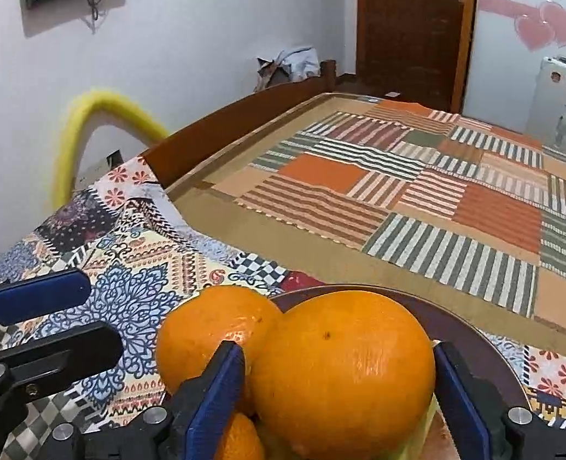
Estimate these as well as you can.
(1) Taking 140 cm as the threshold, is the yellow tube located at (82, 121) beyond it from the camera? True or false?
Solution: False
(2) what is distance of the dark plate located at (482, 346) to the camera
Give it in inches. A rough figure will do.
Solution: Approx. 6 in
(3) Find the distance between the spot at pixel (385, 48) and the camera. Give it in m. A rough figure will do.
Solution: Approx. 2.27 m
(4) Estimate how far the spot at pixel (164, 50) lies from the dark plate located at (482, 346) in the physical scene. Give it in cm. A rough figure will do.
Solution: Approx. 150 cm
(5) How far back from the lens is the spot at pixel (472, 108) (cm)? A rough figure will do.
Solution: Approx. 163 cm
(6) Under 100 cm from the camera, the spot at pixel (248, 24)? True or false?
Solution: False
